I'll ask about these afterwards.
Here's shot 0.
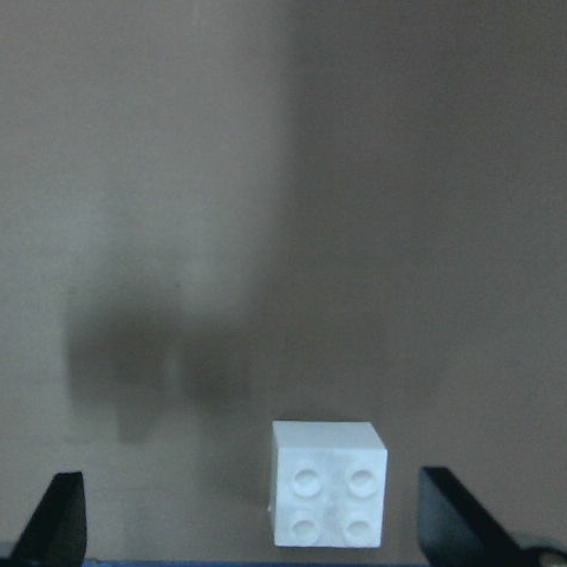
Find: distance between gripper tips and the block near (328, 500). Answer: 2.4 centimeters, roughly.
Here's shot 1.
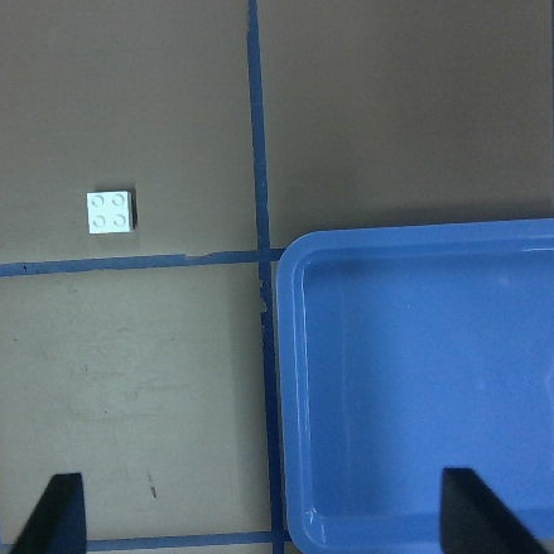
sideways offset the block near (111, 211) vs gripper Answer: For the block near (111, 211): 9.7 centimeters left.
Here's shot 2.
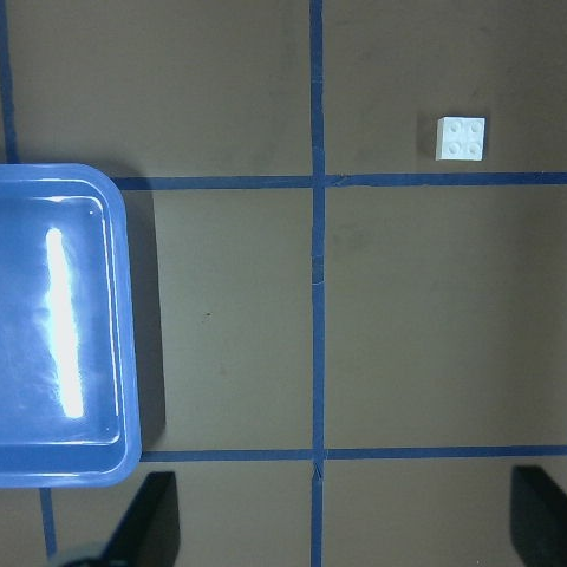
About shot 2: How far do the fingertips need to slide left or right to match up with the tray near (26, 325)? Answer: Probably 24.2 centimeters left.
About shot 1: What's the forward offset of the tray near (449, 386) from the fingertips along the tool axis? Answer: Looks like 31.7 centimeters.
